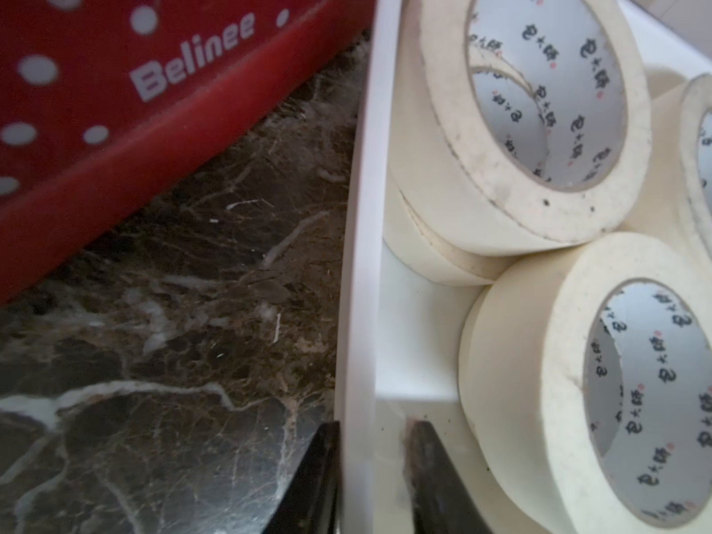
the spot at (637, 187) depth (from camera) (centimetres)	11.4
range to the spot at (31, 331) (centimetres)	11.6
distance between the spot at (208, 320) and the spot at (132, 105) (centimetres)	7.8
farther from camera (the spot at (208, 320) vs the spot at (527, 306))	spot at (208, 320)
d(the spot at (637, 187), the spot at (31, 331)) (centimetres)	23.7
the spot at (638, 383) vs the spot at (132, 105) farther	spot at (638, 383)
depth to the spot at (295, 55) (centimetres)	12.7
